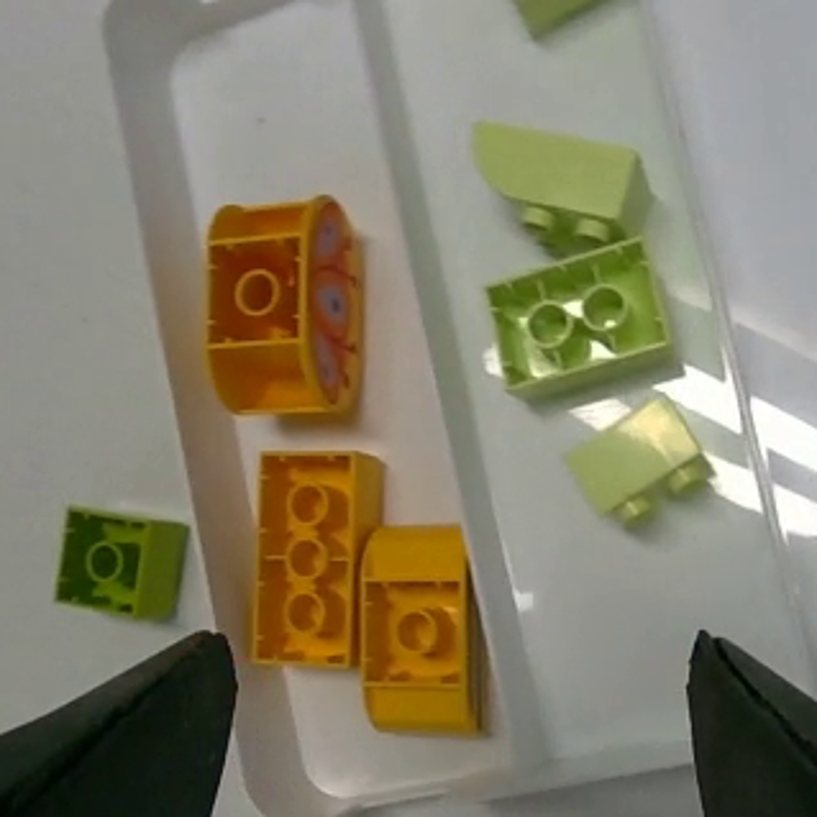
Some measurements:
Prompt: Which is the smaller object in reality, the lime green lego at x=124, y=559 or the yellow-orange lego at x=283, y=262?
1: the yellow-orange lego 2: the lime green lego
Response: 2

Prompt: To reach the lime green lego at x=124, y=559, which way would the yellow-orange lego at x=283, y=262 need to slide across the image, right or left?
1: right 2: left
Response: 2

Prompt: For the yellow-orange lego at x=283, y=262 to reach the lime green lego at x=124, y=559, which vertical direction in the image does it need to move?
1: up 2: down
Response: 2

